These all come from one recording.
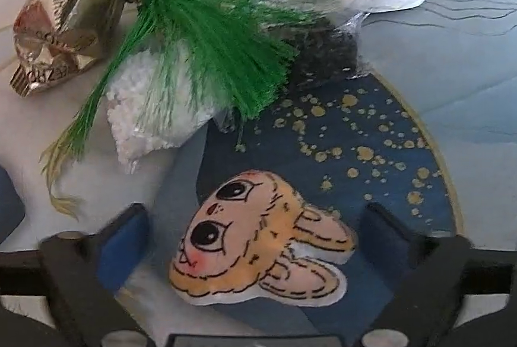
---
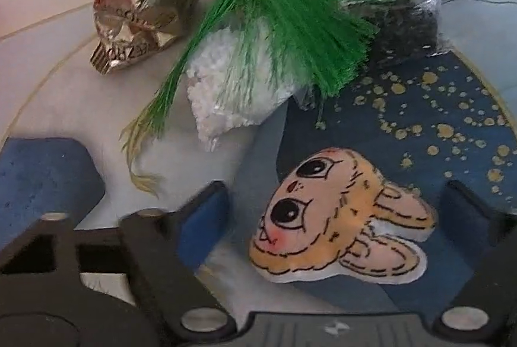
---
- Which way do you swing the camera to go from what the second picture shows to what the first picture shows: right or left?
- Right.
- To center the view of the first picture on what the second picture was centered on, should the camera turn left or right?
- Left.
